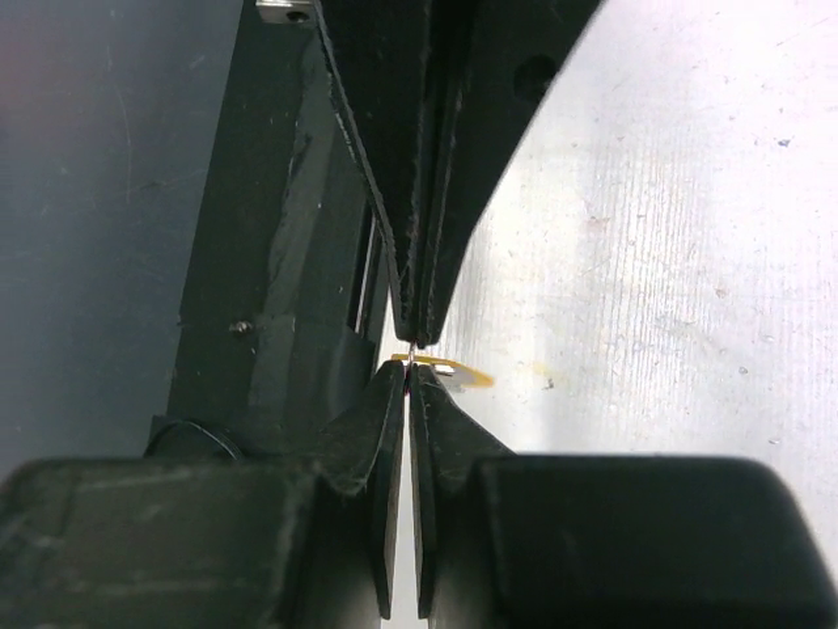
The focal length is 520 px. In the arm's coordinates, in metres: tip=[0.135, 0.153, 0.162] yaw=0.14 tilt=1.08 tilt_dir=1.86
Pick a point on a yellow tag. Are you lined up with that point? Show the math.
Yellow tag: at (466, 380)
Going straight down, the gripper lands at: (485, 395)
Offset right in the image: about -0.010 m
Offset up in the image: about 0.009 m
Image right, in the arm's axes = (cos(yaw), sin(yaw)) = (cos(0.14), sin(0.14)) = (0.990, 0.140)
Image up, in the arm's axes = (-sin(yaw), cos(yaw)) = (-0.140, 0.990)
Move = offset right * image right + offset up * image up = -0.010 * (0.990, 0.140) + 0.009 * (-0.140, 0.990) = (-0.011, 0.008) m
Goal = tip + move = (0.135, 0.153) + (-0.011, 0.008) = (0.124, 0.161) m
Distance to move = sqrt((-0.011)^2 + 0.008^2) = 0.014 m
Lined up (within 0.02 m)? 0.014 < 0.02, so yes
